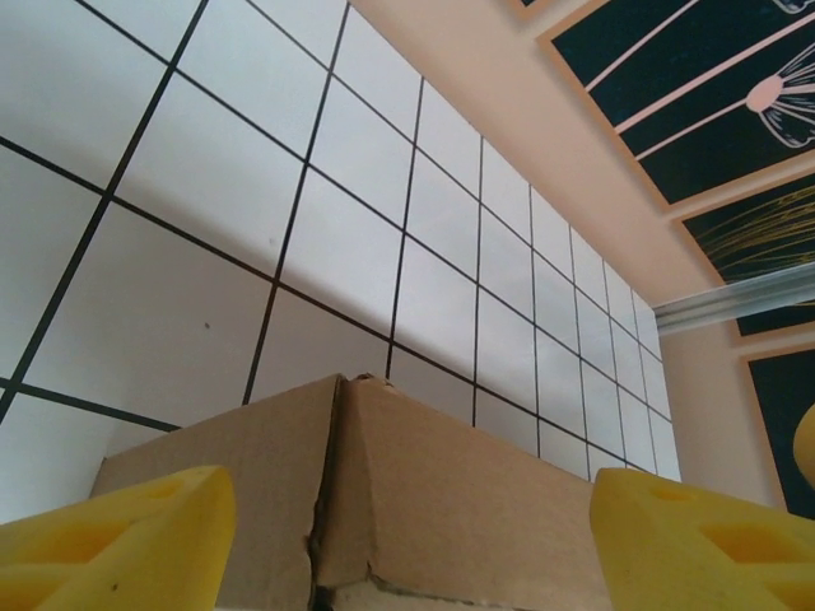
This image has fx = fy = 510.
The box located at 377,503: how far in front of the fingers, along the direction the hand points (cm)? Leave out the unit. 0.6
